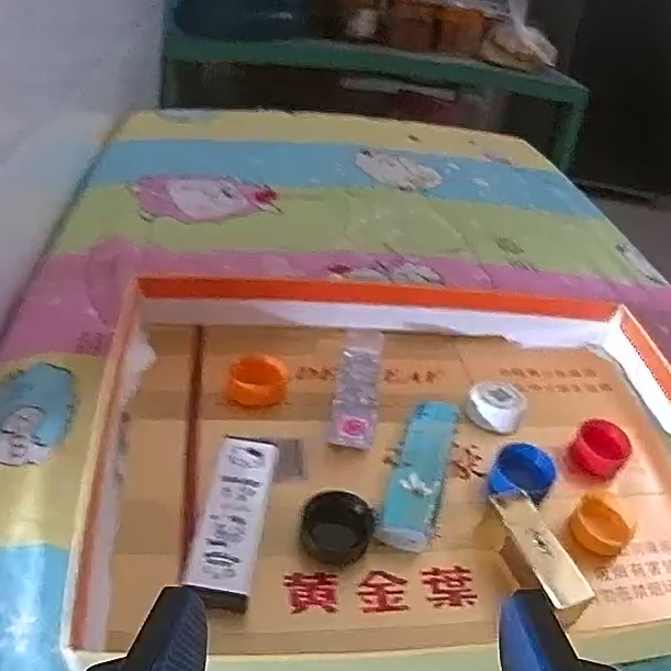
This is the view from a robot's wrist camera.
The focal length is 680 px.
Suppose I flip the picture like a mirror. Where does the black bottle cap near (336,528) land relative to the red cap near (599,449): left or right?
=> right
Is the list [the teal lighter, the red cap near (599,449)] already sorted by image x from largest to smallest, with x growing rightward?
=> no
